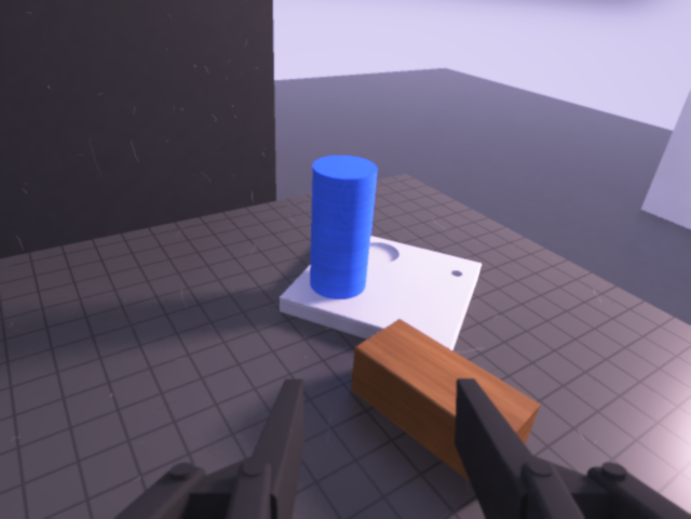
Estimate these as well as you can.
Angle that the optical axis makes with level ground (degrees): 31 degrees
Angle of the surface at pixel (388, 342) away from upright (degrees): 90 degrees
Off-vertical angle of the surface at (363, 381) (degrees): 0 degrees
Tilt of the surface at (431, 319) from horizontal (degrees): 0 degrees
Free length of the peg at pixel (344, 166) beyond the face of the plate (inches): 2.7 inches
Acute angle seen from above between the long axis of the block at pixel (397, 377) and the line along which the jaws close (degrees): 45 degrees
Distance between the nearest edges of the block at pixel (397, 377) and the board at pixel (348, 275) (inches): 0.3 inches
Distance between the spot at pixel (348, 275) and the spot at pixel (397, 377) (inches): 2.9 inches
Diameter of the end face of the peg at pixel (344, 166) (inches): 1.2 inches
